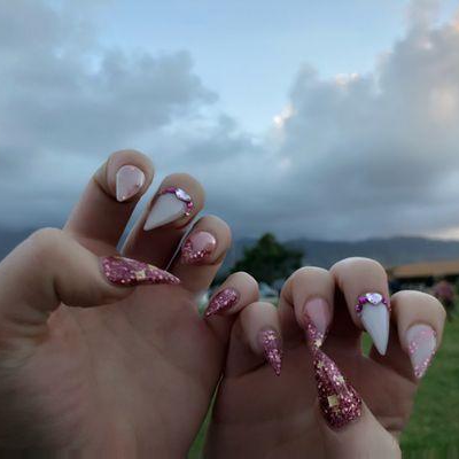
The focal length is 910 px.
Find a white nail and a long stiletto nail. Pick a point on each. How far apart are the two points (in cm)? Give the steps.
White nail: at (376, 324), depth ~ 30.2 cm
Long stiletto nail: at (134, 272), depth ~ 29.0 cm
Difference across the image ~ 8.0 cm
Depth difference = 30.2 - 29.0 = 1.2 cm
Straight-line distance = sqrt(difference across the image**2 + depth difference**2) = sqrt(8.0**2 + 1.2**2) = 8.1 cm
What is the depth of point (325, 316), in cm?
30.9
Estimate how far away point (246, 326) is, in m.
0.325
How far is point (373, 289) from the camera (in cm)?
30.5
